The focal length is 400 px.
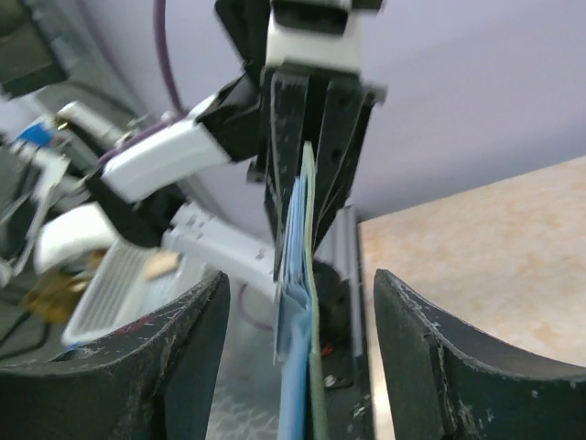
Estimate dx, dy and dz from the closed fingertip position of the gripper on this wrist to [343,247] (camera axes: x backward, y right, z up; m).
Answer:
(-0.644, 0.099, -0.033)

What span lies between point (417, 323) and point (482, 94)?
70.6 centimetres

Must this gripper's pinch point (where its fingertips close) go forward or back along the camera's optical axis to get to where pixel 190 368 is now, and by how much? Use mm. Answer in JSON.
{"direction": "back", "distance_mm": 50}

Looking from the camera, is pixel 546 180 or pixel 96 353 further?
pixel 546 180

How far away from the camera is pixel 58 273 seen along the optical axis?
2.75 meters

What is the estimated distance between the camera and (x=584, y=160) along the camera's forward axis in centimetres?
67.6

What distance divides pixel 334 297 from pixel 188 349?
53.8 cm

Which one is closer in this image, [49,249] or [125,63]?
[125,63]

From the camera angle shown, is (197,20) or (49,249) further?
(49,249)

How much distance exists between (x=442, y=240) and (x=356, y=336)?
0.764 ft

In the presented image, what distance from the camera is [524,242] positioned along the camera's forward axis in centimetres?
61.5

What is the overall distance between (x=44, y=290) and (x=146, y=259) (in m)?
2.11

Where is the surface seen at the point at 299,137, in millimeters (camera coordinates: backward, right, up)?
(-243, 5, 50)

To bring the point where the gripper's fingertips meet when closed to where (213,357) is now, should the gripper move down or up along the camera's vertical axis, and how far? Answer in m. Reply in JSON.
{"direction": "down", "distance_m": 0.022}

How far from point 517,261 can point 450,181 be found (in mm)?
253

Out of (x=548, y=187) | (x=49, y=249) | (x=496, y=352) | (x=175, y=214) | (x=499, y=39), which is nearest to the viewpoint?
(x=496, y=352)

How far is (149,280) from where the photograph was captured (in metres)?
0.99

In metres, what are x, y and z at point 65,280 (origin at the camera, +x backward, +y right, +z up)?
(-2.679, -1.504, -0.398)

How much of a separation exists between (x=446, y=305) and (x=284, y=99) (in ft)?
1.59

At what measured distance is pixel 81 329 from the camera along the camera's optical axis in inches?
32.44

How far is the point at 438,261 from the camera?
66.7 cm

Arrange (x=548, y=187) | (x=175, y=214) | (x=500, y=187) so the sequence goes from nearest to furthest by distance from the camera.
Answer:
(x=175, y=214) → (x=548, y=187) → (x=500, y=187)

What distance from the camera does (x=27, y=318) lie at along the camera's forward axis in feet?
9.31

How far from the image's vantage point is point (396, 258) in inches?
28.11

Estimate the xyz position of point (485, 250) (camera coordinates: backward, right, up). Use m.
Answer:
(-0.640, 0.320, -0.051)

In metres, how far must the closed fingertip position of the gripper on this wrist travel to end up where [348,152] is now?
0.14

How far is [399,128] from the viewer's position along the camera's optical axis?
2.436 feet
